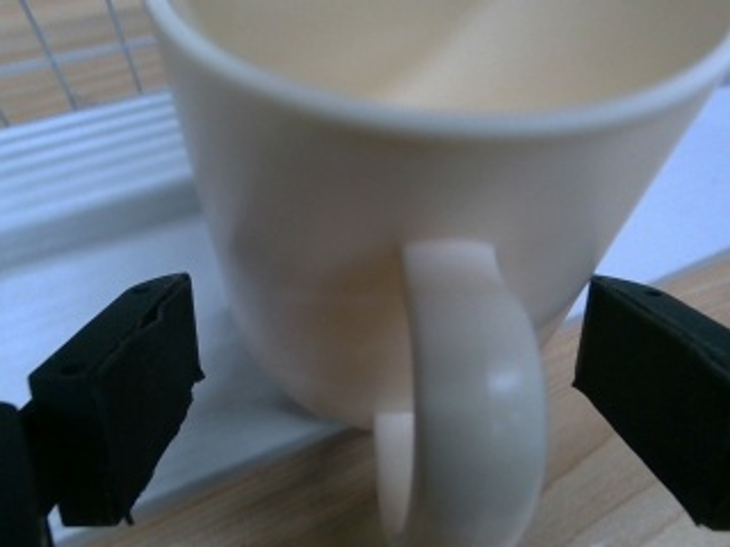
### How far off is point (67, 23) from whoever took this picture, in meters?
0.242 meters.

### Point (199, 427): less than 0.3 meters from camera? (Y/N)
Y.

### Say the depth of point (26, 516). Measure in meters.
0.045 meters.

